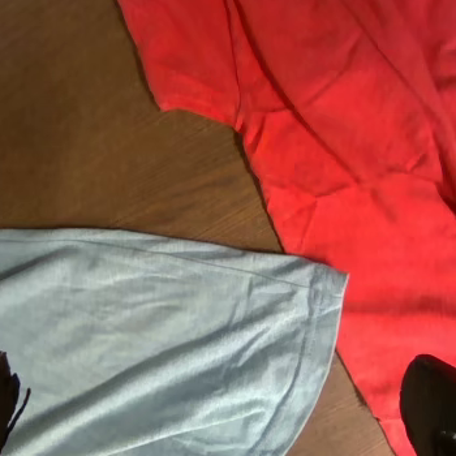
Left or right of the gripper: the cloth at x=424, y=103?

right

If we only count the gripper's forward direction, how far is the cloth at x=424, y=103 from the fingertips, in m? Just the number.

0.222

